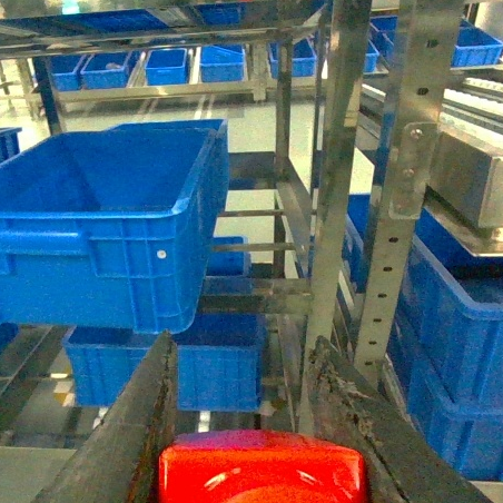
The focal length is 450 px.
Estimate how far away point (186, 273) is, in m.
0.540
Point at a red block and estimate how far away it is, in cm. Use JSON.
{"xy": [260, 470], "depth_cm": 6.7}
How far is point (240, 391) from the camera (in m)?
0.959
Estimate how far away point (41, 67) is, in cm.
118.1
